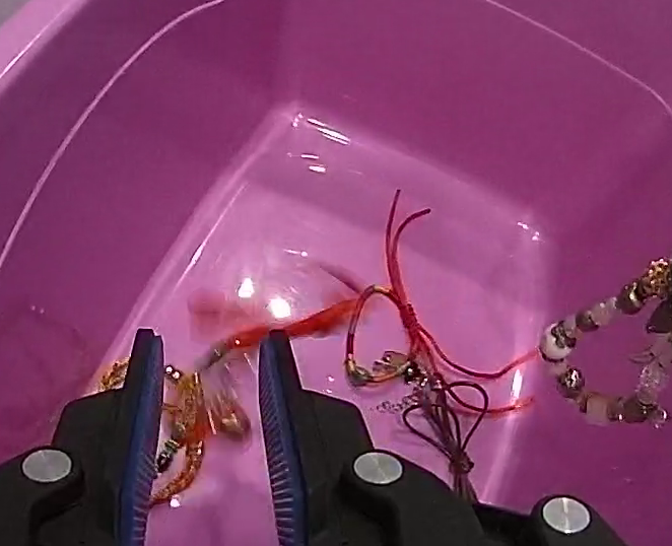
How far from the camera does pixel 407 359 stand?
319 millimetres

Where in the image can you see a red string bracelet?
(399, 316)

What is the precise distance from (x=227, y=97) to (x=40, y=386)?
16.0 centimetres

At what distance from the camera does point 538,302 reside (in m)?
0.352

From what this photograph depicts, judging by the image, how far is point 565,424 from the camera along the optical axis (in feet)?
0.931

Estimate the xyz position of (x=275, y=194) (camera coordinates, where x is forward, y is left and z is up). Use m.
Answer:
(0.343, 0.033, 0.044)

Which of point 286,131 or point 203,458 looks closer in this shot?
point 203,458

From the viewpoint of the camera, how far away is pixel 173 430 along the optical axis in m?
0.274

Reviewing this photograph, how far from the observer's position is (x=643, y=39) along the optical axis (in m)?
0.264

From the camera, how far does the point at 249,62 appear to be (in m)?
0.292

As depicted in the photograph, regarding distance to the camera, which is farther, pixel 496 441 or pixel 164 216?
pixel 496 441

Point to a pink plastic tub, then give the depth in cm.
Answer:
(28, 42), 13.0 cm

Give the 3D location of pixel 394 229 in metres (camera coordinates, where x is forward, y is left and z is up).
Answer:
(0.352, -0.033, 0.024)

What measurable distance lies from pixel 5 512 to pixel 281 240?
0.272 m

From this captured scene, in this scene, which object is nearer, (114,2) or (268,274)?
(114,2)

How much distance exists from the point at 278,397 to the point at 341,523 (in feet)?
0.096

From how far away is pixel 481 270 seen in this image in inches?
13.98

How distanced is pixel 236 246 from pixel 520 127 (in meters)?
0.171

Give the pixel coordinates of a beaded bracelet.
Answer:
[607, 377]

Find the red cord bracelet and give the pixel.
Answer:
(314, 324)

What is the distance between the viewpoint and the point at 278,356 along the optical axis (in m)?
0.113
